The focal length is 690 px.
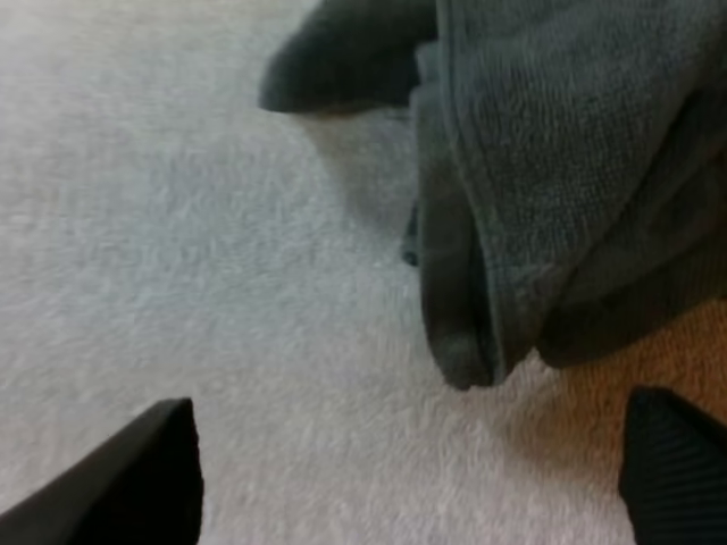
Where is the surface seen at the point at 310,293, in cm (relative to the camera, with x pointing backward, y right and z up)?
(-29.3, -2.6, -0.4)

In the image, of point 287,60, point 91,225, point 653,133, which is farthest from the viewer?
point 91,225

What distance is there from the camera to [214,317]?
300 millimetres

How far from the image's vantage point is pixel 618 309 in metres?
0.23

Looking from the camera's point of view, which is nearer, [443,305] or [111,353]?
[443,305]

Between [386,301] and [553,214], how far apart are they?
0.11 meters

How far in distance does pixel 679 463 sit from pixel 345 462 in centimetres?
19.2

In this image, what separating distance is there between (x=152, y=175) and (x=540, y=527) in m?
0.23

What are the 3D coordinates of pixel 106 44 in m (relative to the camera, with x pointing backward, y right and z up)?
(-0.363, -0.138, 0.124)

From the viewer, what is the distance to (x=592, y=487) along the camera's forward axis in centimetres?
24.5

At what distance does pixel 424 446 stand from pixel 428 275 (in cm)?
7.6

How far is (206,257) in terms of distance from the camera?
0.31 m

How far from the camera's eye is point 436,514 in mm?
253

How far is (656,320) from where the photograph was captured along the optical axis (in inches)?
9.44

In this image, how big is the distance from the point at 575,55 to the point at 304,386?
0.529 feet

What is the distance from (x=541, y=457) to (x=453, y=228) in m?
0.10

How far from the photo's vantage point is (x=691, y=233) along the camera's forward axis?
0.708 feet

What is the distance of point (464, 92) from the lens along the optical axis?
19.1 centimetres

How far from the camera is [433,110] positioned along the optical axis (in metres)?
0.20

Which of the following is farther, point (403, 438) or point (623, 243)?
point (403, 438)

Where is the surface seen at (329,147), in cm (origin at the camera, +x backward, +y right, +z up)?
(-31.4, -1.9, 6.2)

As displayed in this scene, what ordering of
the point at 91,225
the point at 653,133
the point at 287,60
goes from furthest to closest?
the point at 91,225 > the point at 287,60 > the point at 653,133

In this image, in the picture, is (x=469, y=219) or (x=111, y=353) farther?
(x=111, y=353)
